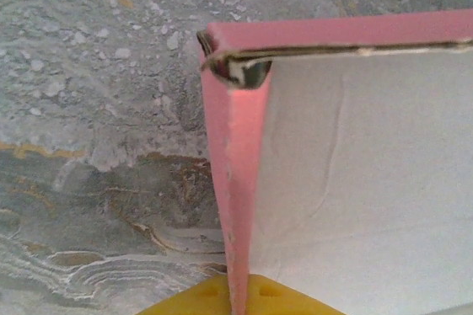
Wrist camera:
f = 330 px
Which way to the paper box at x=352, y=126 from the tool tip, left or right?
right
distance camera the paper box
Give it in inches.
4.3 in
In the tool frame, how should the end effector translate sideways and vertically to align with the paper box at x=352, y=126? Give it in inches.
right 1.5 in / up 1.5 in
